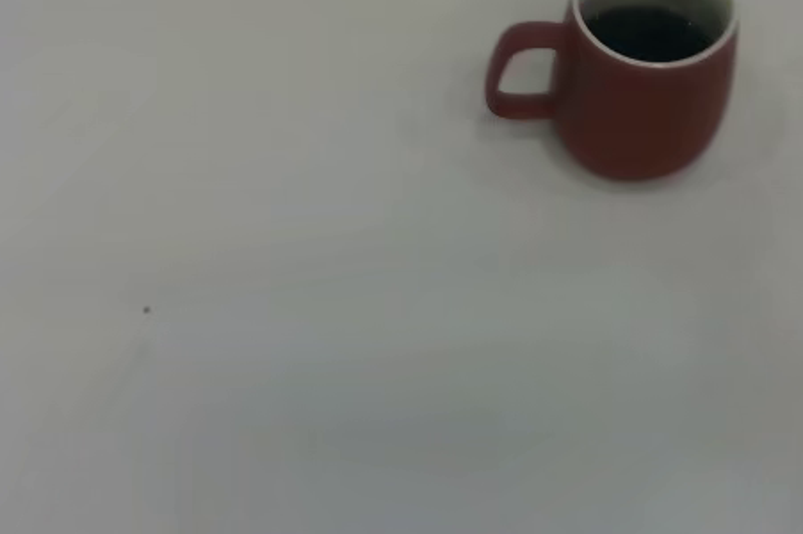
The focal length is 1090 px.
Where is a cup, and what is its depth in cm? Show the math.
Position in the image: (641, 84)
Opposite edges: (486, 79), (732, 79)
Size in pixels = 732 - 486 = 246 px
True size ≈ 12.4 cm
Depth = focal length × true size / size in pixels = 1090 × 12.4 / 246 = 54.9 cm
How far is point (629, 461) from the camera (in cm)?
50.0
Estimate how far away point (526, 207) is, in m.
0.558
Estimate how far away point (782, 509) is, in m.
0.491
